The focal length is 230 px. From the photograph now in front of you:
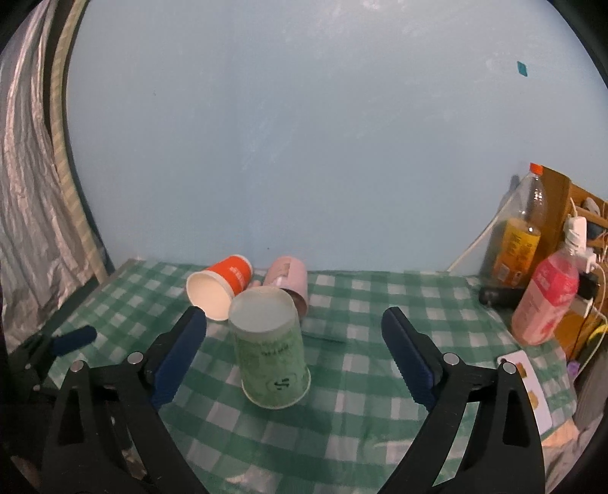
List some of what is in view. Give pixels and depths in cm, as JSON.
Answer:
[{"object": "checked tablecloth", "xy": [379, 380], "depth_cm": 24.8}, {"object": "orange cup", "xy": [223, 285], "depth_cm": 32.7}, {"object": "green cup", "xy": [272, 353], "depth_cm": 18.3}]

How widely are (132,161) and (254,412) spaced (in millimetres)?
536

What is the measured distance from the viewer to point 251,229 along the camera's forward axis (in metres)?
0.45

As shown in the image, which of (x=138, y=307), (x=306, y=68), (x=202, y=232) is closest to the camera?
(x=306, y=68)

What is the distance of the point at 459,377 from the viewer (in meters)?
0.06

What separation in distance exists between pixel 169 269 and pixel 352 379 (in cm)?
44.6

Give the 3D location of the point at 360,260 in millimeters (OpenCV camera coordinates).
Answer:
(127, 26, 447)

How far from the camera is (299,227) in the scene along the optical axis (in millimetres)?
433

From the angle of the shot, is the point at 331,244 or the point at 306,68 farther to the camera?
the point at 331,244

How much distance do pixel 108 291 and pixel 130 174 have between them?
0.901 ft

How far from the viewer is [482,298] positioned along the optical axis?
0.33 meters

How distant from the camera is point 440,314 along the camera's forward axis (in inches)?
13.16

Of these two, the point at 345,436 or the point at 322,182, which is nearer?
the point at 345,436

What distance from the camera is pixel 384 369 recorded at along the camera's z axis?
26.3 cm

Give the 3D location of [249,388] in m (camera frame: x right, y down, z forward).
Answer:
(-0.050, 0.154, 0.221)

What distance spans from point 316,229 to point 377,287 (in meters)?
0.16

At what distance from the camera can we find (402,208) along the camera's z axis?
382mm

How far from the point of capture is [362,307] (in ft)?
1.22
